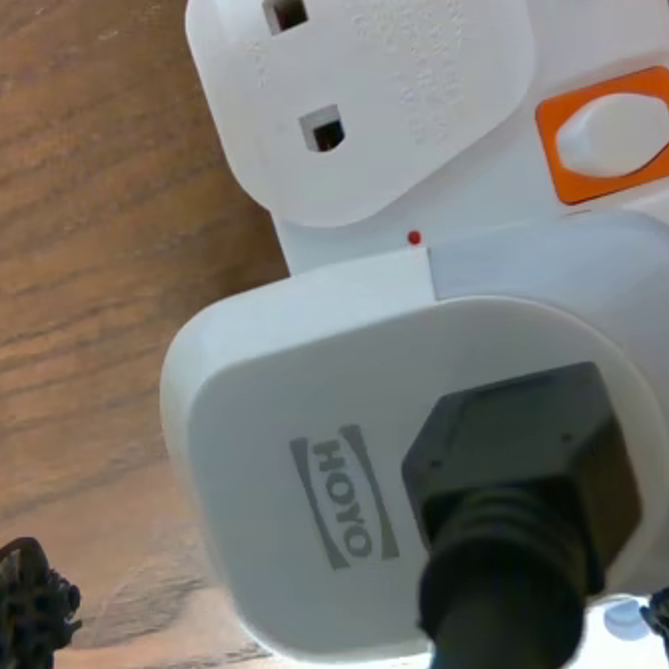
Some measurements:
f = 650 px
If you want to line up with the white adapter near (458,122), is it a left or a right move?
Right.
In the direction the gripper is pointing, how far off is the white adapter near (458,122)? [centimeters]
About 2.5 cm.
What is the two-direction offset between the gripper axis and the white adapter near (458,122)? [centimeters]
1.9 cm to the right and 6.0 cm up.
